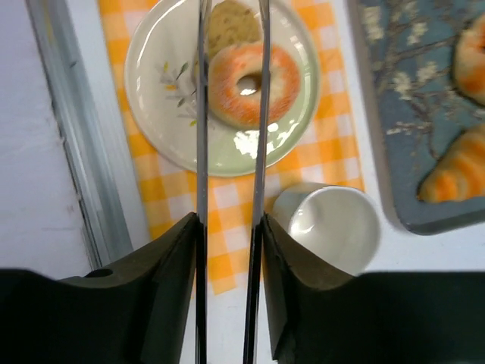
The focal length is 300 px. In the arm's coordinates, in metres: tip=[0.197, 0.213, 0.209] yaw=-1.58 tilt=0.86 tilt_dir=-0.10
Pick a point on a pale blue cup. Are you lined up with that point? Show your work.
Pale blue cup: pixel (333, 227)
Going straight down, the gripper lands at: (219, 194)
Error right in the image ≈ 0.112 m
Error up in the image ≈ -0.029 m
Image right, in the arm's axes = (cos(yaw), sin(yaw)) = (cos(-1.58), sin(-1.58)) = (-0.009, -1.000)
Image up, in the arm's axes = (-sin(yaw), cos(yaw)) = (1.000, -0.009)
Move = error right × image right + error up × image up = 0.112 × (-0.009, -1.000) + (-0.029) × (1.000, -0.009) = (-0.030, -0.112) m
Target = tip + move = (0.197, 0.213) + (-0.030, -0.112) = (0.167, 0.101) m
Distance to move = √((-0.030)² + (-0.112)²) = 0.116 m
Lined up (within 0.02 m)? 0.116 ≥ 0.02, so no
